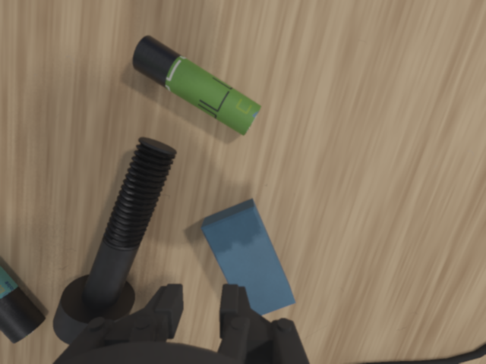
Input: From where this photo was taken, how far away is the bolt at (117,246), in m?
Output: The bolt at (117,246) sits about 0.119 meters away.
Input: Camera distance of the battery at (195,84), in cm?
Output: About 11.3 centimeters from the camera.
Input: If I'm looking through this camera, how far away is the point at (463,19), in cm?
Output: Maybe 12.5 centimeters.
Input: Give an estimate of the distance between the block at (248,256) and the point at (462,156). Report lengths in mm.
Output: ~142 millimeters
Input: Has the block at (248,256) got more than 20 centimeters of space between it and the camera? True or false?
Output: False.
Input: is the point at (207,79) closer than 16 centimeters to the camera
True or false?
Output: True.
